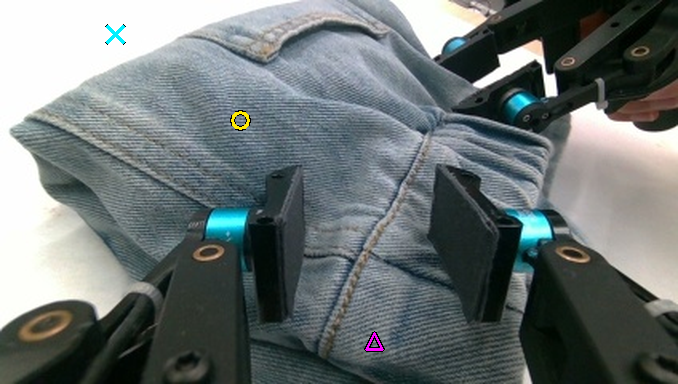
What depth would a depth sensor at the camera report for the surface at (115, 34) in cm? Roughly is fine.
21

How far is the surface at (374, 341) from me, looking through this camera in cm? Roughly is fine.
10

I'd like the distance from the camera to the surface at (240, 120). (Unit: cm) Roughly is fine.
11

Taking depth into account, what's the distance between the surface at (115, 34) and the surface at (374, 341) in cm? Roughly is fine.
23

